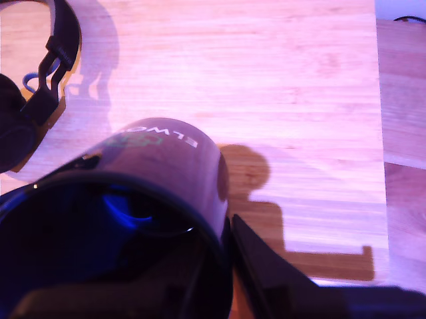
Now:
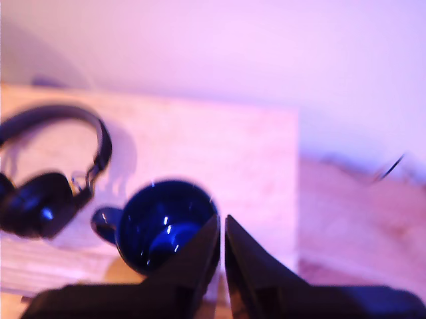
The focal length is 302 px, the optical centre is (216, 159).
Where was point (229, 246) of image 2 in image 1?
on the gripper
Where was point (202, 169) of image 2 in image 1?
[219, 47]
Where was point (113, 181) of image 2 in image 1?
[89, 81]
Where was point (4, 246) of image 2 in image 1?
out of view
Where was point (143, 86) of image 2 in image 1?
out of view
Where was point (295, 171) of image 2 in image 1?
[374, 29]
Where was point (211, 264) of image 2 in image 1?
on the gripper
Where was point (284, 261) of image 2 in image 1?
[364, 175]
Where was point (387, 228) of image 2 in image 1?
out of view
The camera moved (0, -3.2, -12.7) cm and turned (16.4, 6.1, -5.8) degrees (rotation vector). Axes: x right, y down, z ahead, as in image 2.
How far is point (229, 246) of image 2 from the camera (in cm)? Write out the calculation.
Same point in image 1: it moves with the camera, so can't triangulate
Depth ≈ 10.5 cm
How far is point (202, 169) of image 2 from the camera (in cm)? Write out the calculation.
Same point in image 1: (219, 47)
Lens distortion: small
With the camera's turn undone = (219, 47) rotated by (-16.4, -6.1, 5.8) degrees = (194, 137)
Disparity in y = 137 − 169 = -32 px
Pixels from centre = 137 − 159 = -22 px
Depth = (focal length × move down − pixels from centre × move ahead) ÷ disparity = (302 × (-3.2) − (-22) × (-12.7)) ÷ (-32) = (-966.4 − 279.4) ÷ (-32) = -1245.8 ÷ (-32) = 38.9 cm
